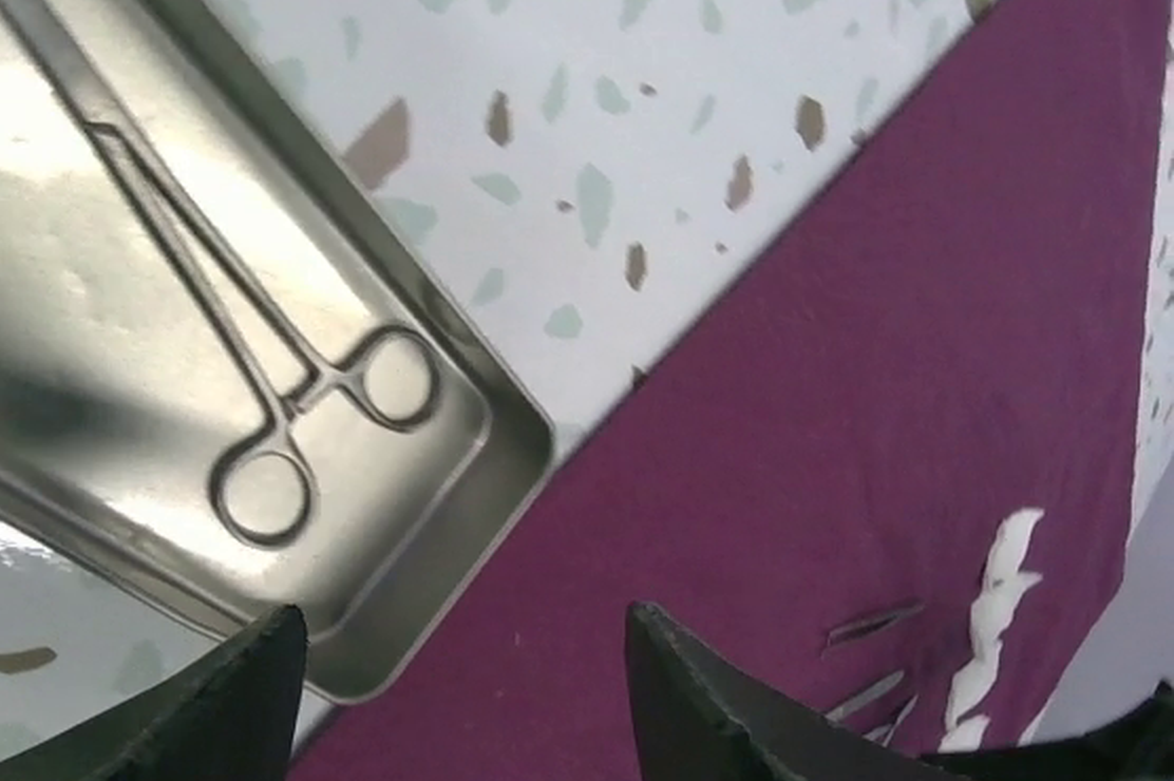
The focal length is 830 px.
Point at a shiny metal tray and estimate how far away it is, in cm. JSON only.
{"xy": [36, 218], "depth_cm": 15.0}
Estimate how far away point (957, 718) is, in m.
0.575
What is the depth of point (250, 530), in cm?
19.8
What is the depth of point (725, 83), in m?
0.246
